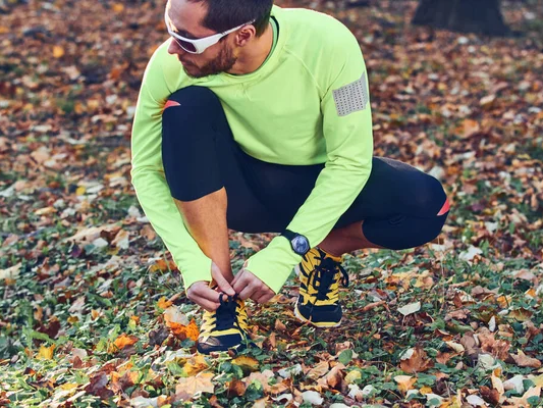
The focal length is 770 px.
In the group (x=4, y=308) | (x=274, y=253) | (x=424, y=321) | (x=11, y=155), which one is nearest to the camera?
(x=274, y=253)

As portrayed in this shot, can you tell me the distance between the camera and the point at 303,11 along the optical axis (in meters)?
2.82

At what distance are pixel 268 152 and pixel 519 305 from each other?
1311 mm

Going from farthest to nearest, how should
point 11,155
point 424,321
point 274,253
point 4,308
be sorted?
point 11,155
point 4,308
point 424,321
point 274,253

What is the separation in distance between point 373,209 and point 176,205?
0.74 metres

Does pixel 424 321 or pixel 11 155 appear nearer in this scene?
pixel 424 321

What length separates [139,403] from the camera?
251 cm

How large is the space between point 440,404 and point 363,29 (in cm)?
679

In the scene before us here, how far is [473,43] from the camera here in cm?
854

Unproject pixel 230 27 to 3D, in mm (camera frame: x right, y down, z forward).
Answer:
(-136, -589, 2578)

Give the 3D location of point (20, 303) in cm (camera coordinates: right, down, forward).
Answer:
(-123, 49, 380)

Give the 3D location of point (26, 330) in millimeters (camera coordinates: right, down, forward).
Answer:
(-1081, 561, 3432)

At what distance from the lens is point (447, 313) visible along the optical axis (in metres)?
3.23

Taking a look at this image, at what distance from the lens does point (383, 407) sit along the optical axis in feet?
8.35

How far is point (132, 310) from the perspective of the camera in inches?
135

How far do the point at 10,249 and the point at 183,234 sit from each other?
6.25 ft

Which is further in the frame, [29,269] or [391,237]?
[29,269]

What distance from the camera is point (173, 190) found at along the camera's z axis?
278 cm

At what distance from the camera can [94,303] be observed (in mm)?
3644

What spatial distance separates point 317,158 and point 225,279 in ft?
1.95

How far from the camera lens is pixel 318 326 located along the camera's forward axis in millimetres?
3129

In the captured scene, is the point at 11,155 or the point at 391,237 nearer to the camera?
the point at 391,237

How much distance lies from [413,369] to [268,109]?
3.53 feet
